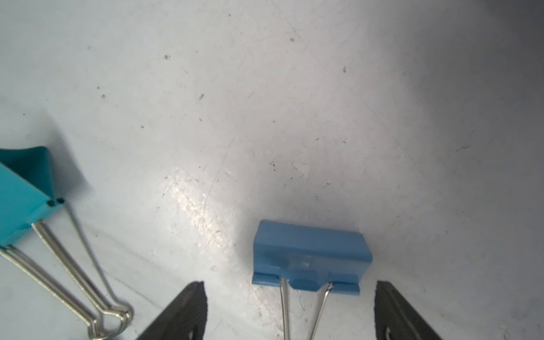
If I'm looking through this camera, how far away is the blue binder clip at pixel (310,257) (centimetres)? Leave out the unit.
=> 11
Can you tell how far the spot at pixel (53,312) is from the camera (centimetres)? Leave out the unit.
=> 14
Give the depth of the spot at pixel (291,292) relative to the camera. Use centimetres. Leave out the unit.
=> 12
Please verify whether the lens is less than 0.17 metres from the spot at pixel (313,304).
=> yep
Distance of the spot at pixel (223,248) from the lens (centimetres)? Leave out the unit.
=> 12
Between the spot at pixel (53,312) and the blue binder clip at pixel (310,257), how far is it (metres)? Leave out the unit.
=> 0.14
